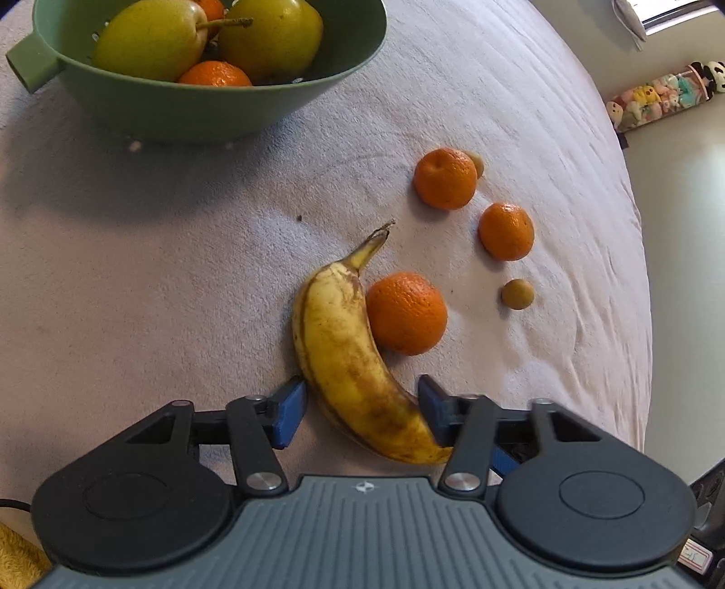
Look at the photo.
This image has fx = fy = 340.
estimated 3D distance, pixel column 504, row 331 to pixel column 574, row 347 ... 139 mm
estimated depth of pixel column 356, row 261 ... 170 mm
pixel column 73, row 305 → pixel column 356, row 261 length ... 140 mm
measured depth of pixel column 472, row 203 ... 252 mm
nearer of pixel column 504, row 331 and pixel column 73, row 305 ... pixel column 73, row 305
